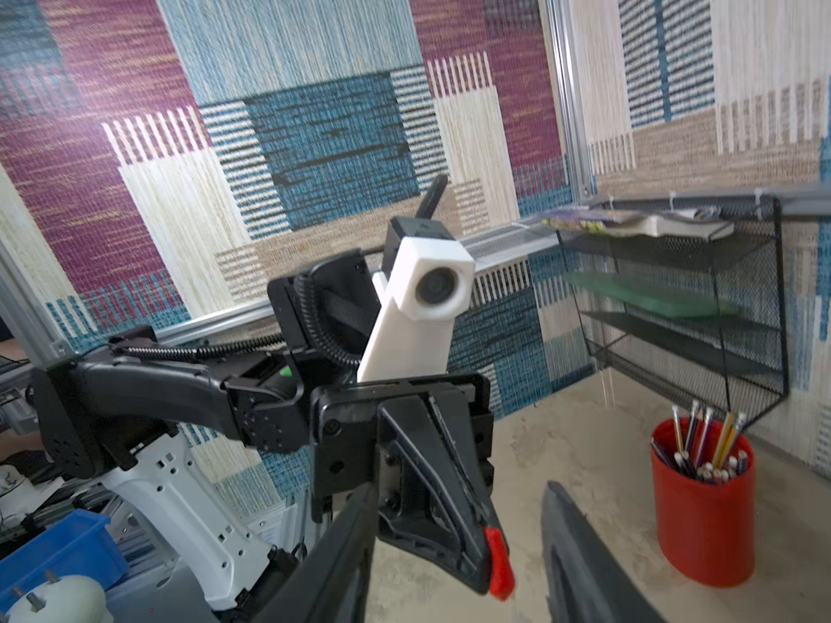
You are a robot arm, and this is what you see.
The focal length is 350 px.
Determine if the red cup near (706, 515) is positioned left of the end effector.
nope
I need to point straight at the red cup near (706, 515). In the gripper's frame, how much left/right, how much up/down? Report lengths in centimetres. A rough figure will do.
right by 27 / down by 28
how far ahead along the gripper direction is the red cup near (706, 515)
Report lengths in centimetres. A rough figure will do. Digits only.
19
